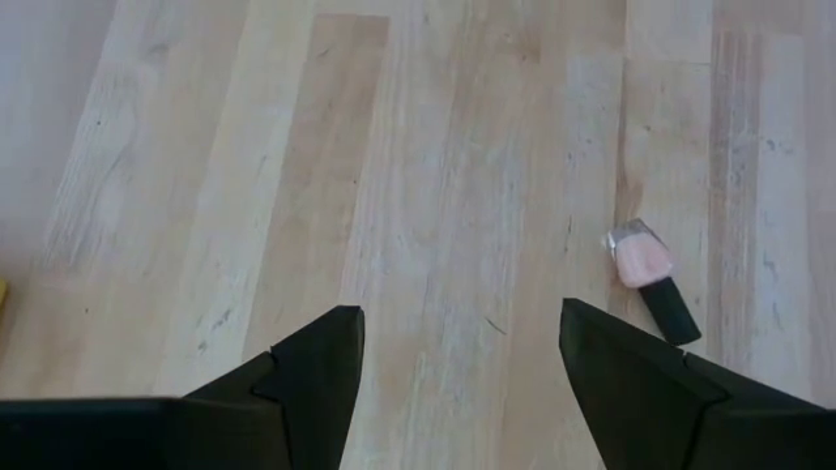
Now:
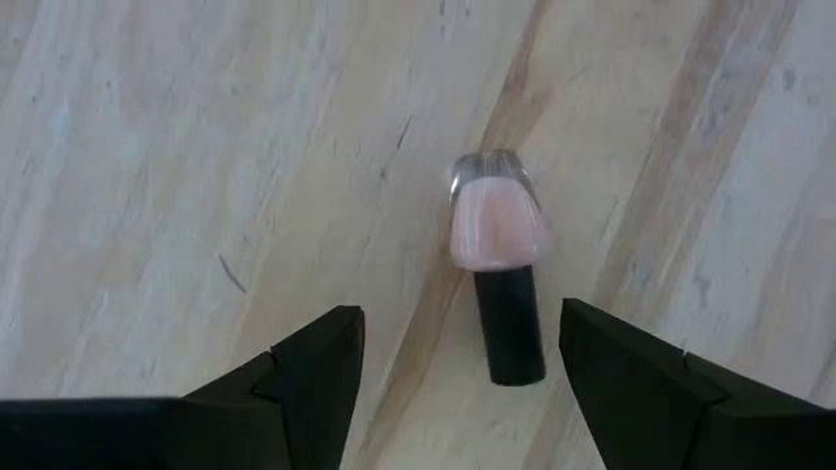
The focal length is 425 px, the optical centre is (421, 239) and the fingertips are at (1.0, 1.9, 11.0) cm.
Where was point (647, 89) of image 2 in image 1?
[694, 169]
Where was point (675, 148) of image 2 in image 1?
[723, 195]
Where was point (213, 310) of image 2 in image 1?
[489, 350]
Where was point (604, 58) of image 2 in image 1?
[665, 159]
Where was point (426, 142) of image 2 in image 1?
[583, 225]
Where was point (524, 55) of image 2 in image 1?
[621, 167]
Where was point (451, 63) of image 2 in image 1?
[583, 181]
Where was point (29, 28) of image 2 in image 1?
[351, 216]
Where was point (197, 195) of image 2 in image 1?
[463, 285]
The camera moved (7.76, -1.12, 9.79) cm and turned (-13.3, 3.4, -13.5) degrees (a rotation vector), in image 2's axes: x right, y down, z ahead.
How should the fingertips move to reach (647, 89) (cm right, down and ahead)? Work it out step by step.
In image 1: (694, 169)
Lens distortion: too large to triangulate
Estimated depth: about 12.5 cm
Right of the camera = (x - centre x) * depth / focal length = (647 - 421) * 12.5 / 425 = 6.6 cm
Down from the camera = (y - centre y) * depth / focal length = (89 - 239) * 12.5 / 425 = -4.4 cm
Offset = (right, down, depth) - fingertips = (6.6, -4.4, 12.5) - (1.0, 1.9, 11.0) = (5.6, -6.3, 1.5) cm
Between the fingers? no
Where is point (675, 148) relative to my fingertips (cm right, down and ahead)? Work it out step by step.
In image 1: (723, 195)
Lens distortion: small, but the parallax is too slight for a reliable depth
Estimated depth: about 12.5 cm
Right of the camera = (x - centre x) * depth / focal length = (675 - 421) * 12.5 / 425 = 7.5 cm
Down from the camera = (y - centre y) * depth / focal length = (148 - 239) * 12.5 / 425 = -2.7 cm
Offset = (right, down, depth) - fingertips = (7.5, -2.7, 12.5) - (1.0, 1.9, 11.0) = (6.5, -4.6, 1.5) cm
Between the fingers? no
